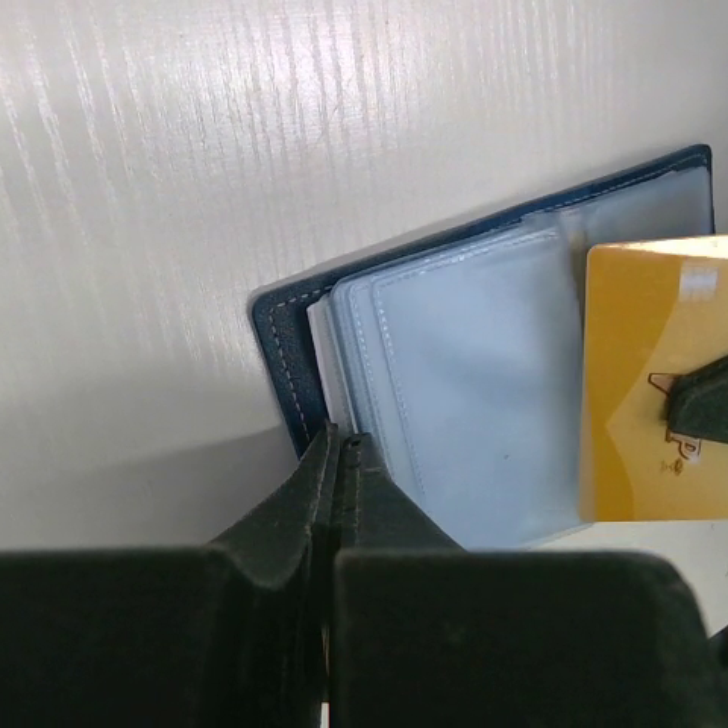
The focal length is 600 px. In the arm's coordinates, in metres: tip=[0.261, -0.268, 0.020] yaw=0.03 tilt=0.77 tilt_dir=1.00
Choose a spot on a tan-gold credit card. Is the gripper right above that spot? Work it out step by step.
Tan-gold credit card: at (671, 304)
Going straight down, the gripper lands at: (339, 437)
Gap right in the picture: about 0.076 m
Gap up in the picture: about 0.034 m
Picture right, in the arm's axes = (cos(yaw), sin(yaw)) = (cos(0.03), sin(0.03)) = (1.000, 0.030)
Picture up, in the arm's axes = (-sin(yaw), cos(yaw)) = (-0.030, 1.000)
Move = gap right * picture right + gap up * picture up = 0.076 * (1.000, 0.030) + 0.034 * (-0.030, 1.000) = (0.075, 0.036) m
Target = tip + move = (0.261, -0.268) + (0.075, 0.036) = (0.336, -0.232) m
Length of the move = sqrt(0.075^2 + 0.036^2) = 0.083 m
Lined up (within 0.02 m)? 0.083 >= 0.02, so no
